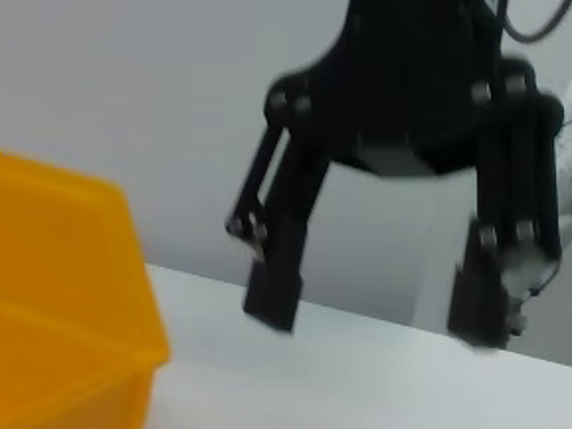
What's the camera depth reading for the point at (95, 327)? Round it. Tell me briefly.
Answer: 48 cm.
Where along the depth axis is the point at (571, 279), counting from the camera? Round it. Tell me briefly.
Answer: Roughly 257 cm.
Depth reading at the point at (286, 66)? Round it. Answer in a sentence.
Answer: The camera is 82 cm from the point at (286, 66).
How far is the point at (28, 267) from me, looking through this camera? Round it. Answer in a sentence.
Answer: I'd estimate 49 cm.
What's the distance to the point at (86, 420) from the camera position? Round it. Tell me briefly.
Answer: Close to 43 cm.
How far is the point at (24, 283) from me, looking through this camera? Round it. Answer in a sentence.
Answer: That's 49 cm.
